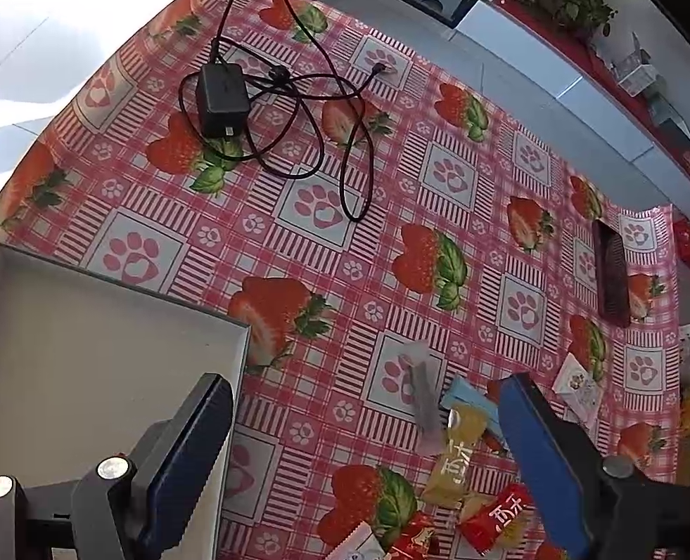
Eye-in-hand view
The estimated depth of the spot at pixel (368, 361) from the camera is 350 mm.
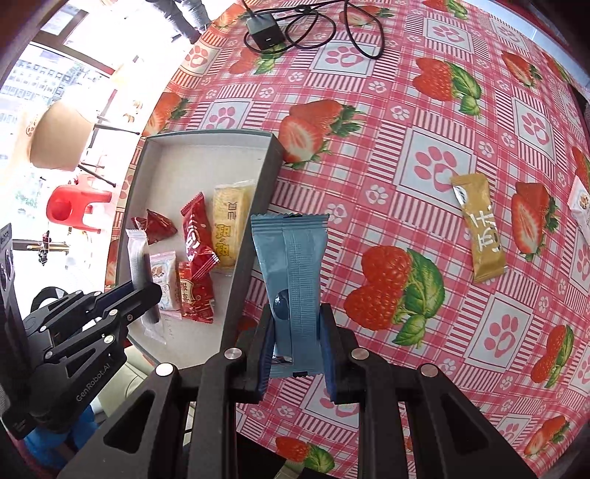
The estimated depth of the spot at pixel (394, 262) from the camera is 174 mm.
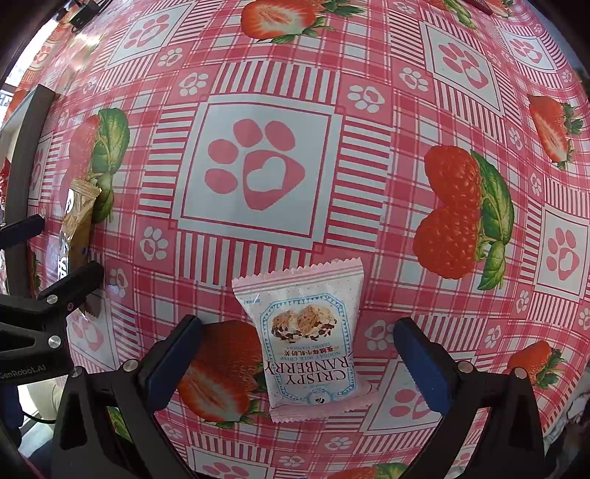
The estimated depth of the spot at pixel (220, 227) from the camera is 101 mm.
